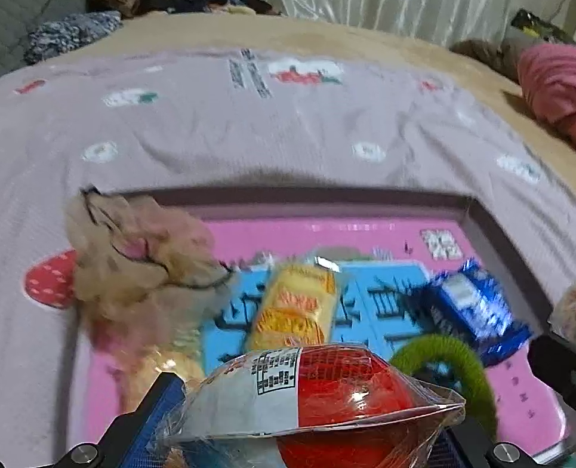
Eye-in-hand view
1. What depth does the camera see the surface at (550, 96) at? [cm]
63.9 centimetres, roughly.
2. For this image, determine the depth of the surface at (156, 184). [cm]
The surface at (156, 184) sits about 29.7 centimetres away.
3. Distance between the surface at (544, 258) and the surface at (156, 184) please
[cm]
Estimated: 36.5 centimetres.
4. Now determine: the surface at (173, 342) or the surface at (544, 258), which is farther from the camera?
The more distant is the surface at (544, 258).
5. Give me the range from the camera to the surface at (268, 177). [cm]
Depth: 30.9 centimetres.
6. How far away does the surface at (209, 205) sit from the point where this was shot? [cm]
Its depth is about 27.0 centimetres.
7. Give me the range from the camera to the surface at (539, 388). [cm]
Estimated at 19.0 centimetres.
